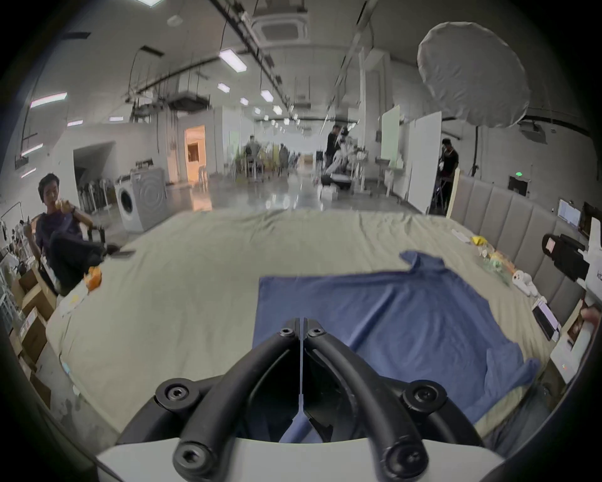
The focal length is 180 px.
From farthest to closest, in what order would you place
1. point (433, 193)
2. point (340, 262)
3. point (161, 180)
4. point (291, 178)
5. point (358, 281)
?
1. point (291, 178)
2. point (433, 193)
3. point (161, 180)
4. point (340, 262)
5. point (358, 281)

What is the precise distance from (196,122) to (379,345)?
324.13 inches

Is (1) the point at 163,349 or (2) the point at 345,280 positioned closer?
(1) the point at 163,349

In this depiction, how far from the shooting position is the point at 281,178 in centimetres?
559.4

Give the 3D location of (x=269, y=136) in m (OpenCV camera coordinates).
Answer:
(-1.300, -4.316, 6.432)

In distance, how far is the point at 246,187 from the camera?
4429mm

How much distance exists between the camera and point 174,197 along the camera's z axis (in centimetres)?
400.6

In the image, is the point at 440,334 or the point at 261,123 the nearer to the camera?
the point at 440,334

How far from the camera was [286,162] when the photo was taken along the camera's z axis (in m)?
6.32

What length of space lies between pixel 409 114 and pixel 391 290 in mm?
7484

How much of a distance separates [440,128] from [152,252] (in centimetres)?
340.3

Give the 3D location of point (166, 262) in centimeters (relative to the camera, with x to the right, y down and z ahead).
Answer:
(-47.6, 7.4, 51.4)

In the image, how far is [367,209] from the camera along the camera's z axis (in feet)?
9.20

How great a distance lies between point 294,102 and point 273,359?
8.38 meters

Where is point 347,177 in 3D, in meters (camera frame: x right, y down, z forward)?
(1.095, -1.514, 3.941)

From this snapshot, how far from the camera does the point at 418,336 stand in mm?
292

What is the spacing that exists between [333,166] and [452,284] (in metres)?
3.94

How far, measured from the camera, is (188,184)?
543.3 centimetres

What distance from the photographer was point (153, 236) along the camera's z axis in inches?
28.07

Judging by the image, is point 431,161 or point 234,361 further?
point 431,161

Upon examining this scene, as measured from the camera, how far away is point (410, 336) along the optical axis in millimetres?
297

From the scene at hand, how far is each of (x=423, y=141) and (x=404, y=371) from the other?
11.565ft

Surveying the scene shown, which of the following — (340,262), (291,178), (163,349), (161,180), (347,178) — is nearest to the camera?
(163,349)
